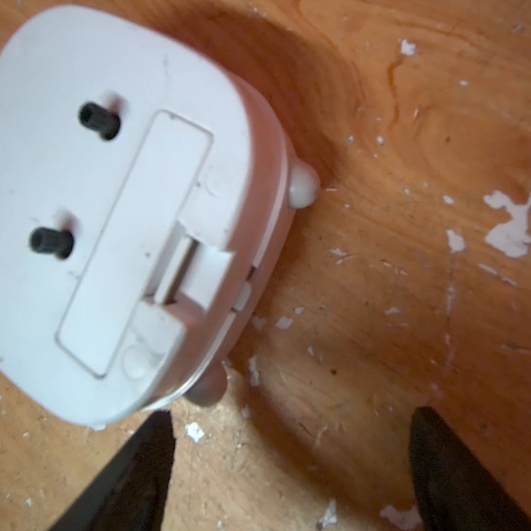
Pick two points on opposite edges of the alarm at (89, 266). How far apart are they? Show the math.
Actual span ≈ 8.7 cm
Edge pixels: (28, 395), (193, 50)
Span in pixels = √((193 - 28)² + (395 - 50)²) = 382 px
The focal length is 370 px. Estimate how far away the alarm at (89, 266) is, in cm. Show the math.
Distance = focal length · actual span / span in pixels = 370 · 8.7 / 382 = 8.4 cm
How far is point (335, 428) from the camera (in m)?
0.106
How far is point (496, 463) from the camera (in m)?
0.094
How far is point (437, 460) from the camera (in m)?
0.082
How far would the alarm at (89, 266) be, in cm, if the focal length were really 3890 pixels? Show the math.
Distance = focal length · actual span / span in pixels = 3890 · 8.7 / 382 = 88.6 cm
